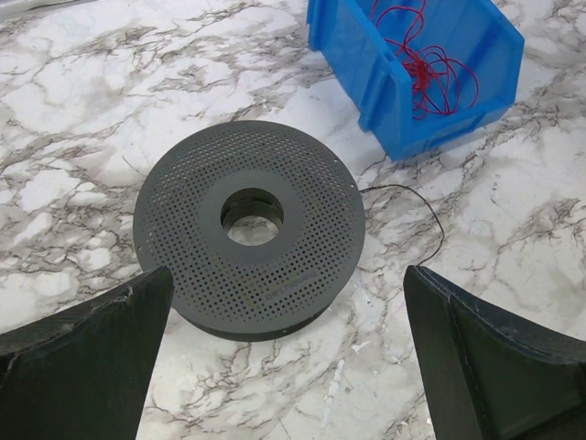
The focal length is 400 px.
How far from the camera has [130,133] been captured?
0.45 m

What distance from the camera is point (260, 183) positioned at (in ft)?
1.18

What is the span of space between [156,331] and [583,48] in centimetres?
69.2

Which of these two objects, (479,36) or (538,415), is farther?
(479,36)

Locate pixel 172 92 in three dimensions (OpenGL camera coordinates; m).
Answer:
(-0.142, 0.151, -0.474)

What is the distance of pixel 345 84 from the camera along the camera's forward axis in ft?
1.57

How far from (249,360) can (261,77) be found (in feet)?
1.09

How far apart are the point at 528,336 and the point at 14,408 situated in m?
0.10

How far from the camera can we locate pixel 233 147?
372 millimetres

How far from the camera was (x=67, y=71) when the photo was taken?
0.48 meters

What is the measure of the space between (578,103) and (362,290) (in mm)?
405

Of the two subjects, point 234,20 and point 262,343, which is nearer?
point 262,343

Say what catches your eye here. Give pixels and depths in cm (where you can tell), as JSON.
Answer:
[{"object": "spool", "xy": [302, 247], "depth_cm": 33.8}, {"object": "red cable", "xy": [430, 69]}, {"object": "bin", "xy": [375, 82], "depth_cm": 40.0}, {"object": "thin black wire", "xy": [428, 204]}]

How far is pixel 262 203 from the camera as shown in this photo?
1.277 ft

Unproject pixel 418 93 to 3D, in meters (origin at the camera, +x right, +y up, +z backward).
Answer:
(0.160, 0.160, -0.496)

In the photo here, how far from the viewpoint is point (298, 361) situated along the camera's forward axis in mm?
364

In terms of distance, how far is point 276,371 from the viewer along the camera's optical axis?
1.181 feet

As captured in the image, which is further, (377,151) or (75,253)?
(377,151)
